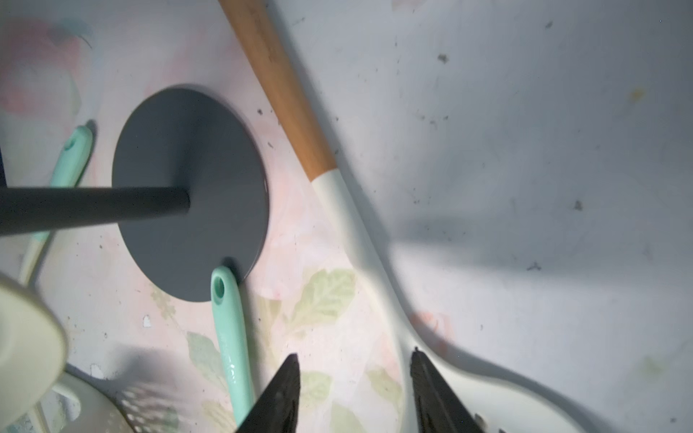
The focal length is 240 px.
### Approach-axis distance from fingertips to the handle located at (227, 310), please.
0.057 meters.

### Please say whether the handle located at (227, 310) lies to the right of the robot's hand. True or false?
False.

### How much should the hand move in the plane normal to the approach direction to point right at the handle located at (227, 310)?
0.082 meters left, 0.031 meters down.

